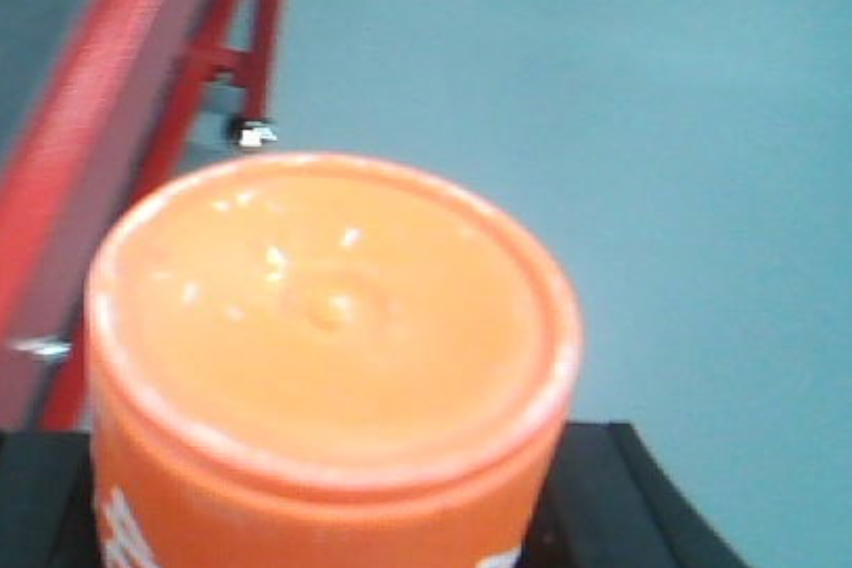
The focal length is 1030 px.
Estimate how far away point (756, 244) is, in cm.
165.3
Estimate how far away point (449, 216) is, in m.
0.109
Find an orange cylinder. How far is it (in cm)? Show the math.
Location: (333, 296)
Edge pixels: (91, 450), (555, 450)
Apparent size = 555 - 91 = 464 px
Real size: about 4.4 cm
Distance = focal length * real size / apparent size = 1030 * 4.4 / 464 = 9.8 cm
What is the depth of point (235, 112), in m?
1.664
